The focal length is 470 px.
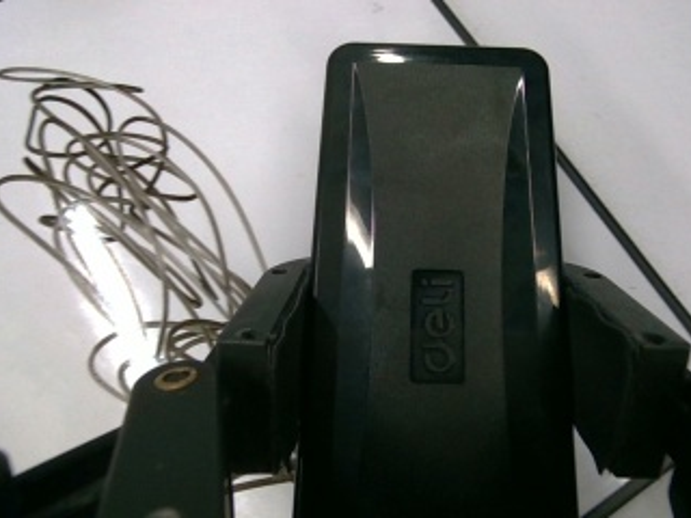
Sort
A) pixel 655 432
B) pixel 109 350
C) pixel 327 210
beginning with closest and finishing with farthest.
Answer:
pixel 655 432
pixel 327 210
pixel 109 350

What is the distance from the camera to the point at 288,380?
0.072 metres

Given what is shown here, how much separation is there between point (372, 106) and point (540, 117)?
3.1 cm

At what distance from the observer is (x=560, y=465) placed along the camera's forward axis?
0.069 metres

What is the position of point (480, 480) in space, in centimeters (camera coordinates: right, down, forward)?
(2.1, 3.4, 6.9)

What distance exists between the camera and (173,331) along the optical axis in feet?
0.381

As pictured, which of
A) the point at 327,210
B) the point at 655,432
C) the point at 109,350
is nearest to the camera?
the point at 655,432

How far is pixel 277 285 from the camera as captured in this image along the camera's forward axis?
8.4 cm

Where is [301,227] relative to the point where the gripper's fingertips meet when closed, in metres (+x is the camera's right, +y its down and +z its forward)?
(-0.029, -0.017, 0.010)

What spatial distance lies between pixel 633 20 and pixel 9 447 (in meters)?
0.203

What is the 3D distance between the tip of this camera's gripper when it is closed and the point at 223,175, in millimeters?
60

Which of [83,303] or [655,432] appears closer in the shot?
[655,432]

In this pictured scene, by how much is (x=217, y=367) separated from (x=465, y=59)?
7.0cm

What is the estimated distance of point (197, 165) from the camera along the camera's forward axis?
0.128 meters

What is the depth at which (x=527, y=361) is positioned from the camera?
73 mm

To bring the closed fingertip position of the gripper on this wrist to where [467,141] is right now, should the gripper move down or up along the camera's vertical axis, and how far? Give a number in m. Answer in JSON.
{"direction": "up", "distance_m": 0.030}

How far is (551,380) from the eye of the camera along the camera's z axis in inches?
2.86

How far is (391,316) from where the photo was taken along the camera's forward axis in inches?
3.05

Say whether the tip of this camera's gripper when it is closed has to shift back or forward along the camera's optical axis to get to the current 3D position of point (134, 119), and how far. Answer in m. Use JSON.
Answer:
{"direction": "forward", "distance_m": 0.021}

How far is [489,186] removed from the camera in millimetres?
81

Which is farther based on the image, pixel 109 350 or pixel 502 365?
pixel 109 350

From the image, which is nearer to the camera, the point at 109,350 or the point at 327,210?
the point at 327,210

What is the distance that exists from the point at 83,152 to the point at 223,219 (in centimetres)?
4.4

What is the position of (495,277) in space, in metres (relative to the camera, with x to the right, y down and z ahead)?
(0.025, 0.003, 0.078)

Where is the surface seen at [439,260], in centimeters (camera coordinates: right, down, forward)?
(1.6, 0.0, 7.9)

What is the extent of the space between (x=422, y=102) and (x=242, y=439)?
0.064 metres

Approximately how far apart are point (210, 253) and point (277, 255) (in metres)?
0.017
